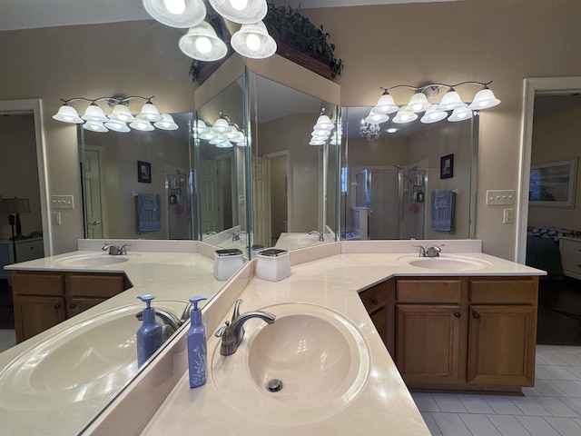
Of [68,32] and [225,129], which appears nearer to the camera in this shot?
[68,32]

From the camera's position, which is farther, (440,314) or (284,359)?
(440,314)

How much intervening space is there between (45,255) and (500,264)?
220 centimetres

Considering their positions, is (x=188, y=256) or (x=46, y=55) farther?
(x=188, y=256)

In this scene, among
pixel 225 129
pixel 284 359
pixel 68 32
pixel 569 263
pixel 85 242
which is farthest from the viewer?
pixel 569 263

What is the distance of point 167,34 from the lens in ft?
2.54

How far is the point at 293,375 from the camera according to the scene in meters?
0.81

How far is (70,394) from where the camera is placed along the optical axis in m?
0.40

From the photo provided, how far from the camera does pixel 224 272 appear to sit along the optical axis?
3.51 ft

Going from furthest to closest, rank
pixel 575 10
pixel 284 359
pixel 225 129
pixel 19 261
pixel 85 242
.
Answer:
pixel 575 10, pixel 225 129, pixel 284 359, pixel 85 242, pixel 19 261

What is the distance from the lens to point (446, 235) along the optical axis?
79.6 inches

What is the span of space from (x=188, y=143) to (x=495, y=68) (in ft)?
7.72

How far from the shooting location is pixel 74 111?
1.80 ft

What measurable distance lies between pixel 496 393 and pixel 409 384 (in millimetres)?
545

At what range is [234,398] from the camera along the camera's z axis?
548mm

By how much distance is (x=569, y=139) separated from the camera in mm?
3510

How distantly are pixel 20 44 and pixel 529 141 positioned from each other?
9.04ft

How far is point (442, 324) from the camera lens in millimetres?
1489

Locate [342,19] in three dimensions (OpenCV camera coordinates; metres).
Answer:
(0.40, -1.54, 1.91)

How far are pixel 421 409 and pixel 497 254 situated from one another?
4.38 ft

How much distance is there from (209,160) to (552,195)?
16.8 ft

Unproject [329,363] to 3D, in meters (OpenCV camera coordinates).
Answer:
(0.13, 0.47, 0.80)

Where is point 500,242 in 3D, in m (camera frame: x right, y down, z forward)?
(1.69, 0.20, 1.98)
